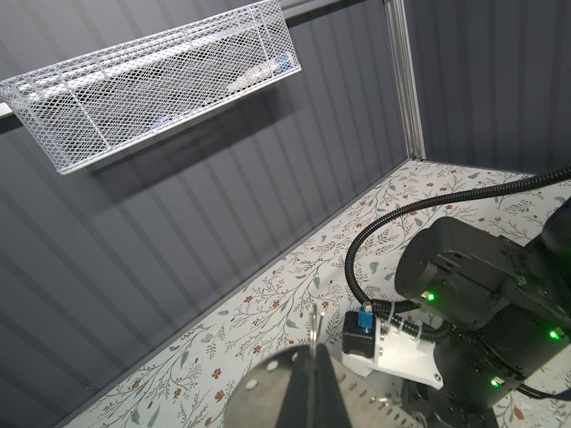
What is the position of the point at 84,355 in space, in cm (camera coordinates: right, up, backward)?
(-38.3, -25.5, -55.2)

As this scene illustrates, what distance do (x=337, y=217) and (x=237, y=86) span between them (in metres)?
0.393

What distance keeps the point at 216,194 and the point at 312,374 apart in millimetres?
541

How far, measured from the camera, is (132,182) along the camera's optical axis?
0.515 meters

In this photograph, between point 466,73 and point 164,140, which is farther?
point 466,73

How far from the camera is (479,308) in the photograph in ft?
0.593

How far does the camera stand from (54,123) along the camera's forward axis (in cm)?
35.2

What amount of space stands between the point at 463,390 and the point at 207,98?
45.9 cm

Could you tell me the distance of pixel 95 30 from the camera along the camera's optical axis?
17.25 inches

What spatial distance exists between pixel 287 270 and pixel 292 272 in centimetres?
1.3

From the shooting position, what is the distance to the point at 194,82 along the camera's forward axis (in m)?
0.414

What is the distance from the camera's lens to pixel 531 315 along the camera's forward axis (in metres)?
0.170

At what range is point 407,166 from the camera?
0.760m

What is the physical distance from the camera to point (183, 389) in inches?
18.39

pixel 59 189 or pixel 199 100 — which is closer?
pixel 199 100

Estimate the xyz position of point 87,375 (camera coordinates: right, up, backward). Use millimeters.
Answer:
(-385, -297, -563)

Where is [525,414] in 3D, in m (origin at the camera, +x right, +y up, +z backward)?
(0.252, -0.197, -0.254)

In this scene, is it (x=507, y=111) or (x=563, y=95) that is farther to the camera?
(x=507, y=111)

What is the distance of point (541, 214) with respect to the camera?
0.431m

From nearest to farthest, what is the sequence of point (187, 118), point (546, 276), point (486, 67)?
point (546, 276)
point (187, 118)
point (486, 67)

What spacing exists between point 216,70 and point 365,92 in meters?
0.441

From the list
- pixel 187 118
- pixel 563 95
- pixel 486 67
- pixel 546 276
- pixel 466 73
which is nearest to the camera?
pixel 546 276

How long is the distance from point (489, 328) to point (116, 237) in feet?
1.900
